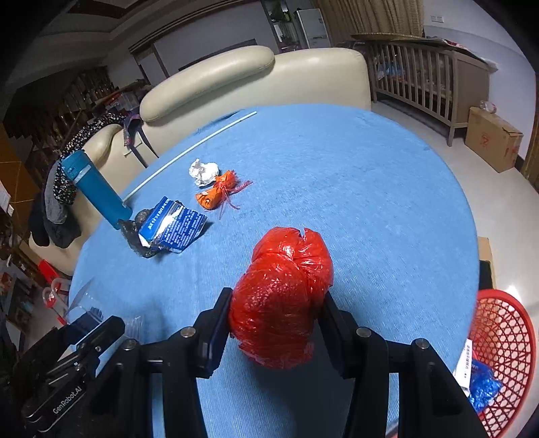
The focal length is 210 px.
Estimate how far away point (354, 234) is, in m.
0.215
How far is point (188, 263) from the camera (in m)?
0.260
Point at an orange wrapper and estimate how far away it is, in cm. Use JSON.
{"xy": [225, 186], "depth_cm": 31.4}
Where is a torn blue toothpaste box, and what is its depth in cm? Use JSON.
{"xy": [172, 225], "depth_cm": 26.1}
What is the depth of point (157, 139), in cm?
64.7
